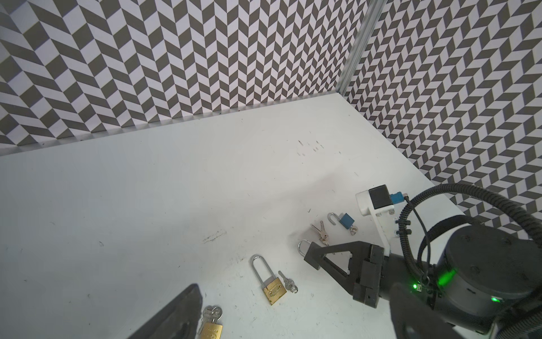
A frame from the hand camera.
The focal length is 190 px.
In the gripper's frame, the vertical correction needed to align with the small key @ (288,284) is 19 centimetres down.
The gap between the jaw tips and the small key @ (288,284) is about 25 centimetres.
